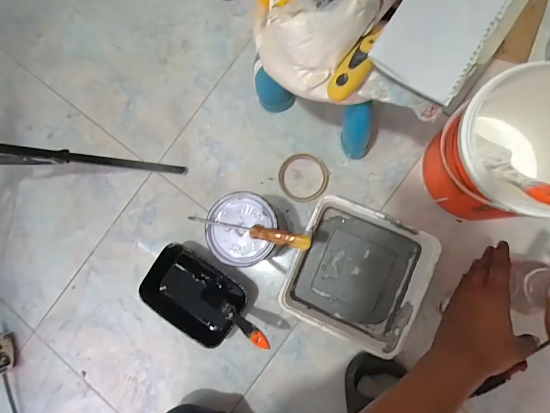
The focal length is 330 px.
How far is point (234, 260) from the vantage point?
0.48 meters

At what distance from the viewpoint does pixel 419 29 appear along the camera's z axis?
37.5 centimetres

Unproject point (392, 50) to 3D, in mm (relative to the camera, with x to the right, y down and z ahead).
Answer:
(130, -171, 362)

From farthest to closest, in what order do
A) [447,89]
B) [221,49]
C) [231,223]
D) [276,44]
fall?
[221,49] → [231,223] → [276,44] → [447,89]

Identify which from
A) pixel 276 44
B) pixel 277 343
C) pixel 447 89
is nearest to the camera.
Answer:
pixel 447 89

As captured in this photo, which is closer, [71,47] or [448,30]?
[448,30]

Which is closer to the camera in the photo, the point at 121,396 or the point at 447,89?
the point at 447,89

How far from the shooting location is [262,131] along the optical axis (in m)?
0.62

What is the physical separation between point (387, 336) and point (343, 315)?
0.248ft

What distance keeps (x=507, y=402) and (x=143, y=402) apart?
24.10 inches

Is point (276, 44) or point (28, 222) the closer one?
point (276, 44)

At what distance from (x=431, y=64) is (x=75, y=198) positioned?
65.2 cm

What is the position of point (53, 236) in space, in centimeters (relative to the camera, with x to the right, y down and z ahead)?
(-43.2, 5.9, 64.1)

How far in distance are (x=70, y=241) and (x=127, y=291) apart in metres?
0.15

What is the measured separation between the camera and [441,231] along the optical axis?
0.58 metres

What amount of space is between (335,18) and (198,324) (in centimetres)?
49.7

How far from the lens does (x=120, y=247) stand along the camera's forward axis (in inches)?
24.88

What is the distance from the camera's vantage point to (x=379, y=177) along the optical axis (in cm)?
58.7

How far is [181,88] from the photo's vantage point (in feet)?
2.12

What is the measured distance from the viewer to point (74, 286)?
2.109 feet

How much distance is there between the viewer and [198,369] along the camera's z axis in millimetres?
590

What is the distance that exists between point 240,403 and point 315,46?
57.8 centimetres

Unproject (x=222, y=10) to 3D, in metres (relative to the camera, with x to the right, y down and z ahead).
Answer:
(-0.102, -0.380, 0.640)
